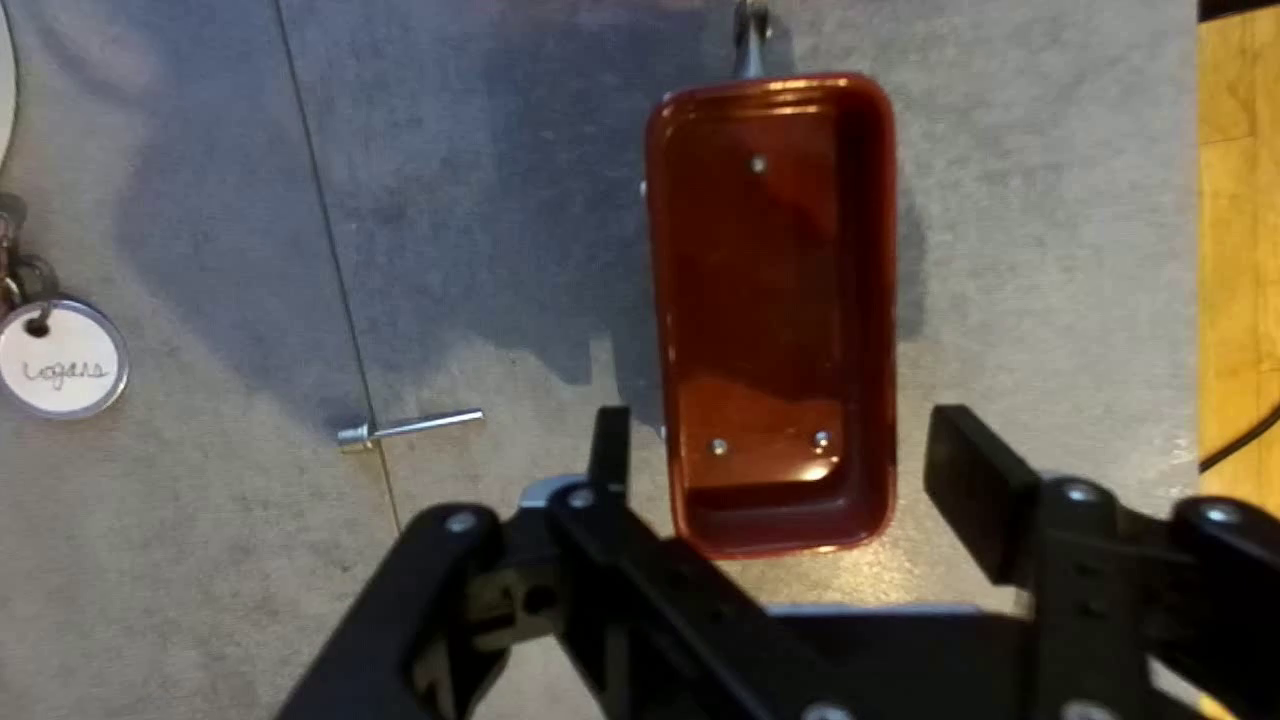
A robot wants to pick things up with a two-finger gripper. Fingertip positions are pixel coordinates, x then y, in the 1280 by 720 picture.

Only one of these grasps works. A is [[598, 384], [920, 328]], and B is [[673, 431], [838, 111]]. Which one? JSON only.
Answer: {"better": "A", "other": "finger_hits_object"}

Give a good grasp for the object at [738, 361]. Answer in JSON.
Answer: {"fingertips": [[610, 333], [906, 307]]}

